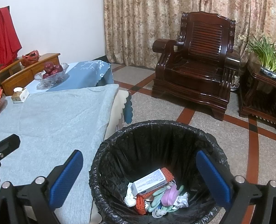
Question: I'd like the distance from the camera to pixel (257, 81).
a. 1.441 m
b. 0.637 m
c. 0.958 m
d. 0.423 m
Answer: c

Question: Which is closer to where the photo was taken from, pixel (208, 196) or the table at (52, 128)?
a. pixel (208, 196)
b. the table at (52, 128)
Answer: a

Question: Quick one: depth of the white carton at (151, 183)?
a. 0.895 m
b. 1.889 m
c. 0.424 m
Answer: c

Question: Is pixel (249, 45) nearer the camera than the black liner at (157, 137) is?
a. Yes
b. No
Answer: b

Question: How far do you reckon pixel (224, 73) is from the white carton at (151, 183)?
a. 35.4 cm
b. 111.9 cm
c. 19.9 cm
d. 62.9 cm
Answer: b

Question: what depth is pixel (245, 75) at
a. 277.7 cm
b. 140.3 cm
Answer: b

